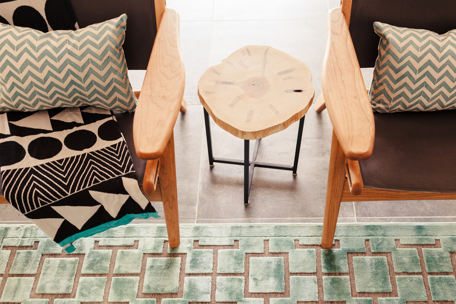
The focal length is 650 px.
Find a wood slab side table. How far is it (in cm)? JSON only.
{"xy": [255, 102], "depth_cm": 207.2}
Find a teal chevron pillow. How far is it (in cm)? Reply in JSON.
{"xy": [413, 70], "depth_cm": 197.4}
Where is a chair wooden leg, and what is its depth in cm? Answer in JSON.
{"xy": [170, 192], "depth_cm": 203.6}
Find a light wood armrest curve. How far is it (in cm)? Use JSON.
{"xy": [346, 91], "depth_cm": 188.3}
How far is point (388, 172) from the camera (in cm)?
193.0
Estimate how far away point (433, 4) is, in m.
2.036
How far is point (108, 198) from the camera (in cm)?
194.0
